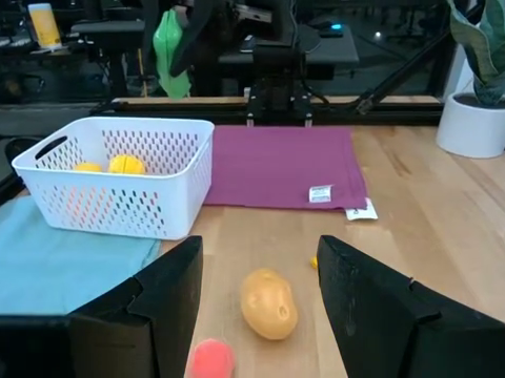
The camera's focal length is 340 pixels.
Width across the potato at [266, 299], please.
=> ~3.9 cm
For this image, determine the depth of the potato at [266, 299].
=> ~25.4 cm
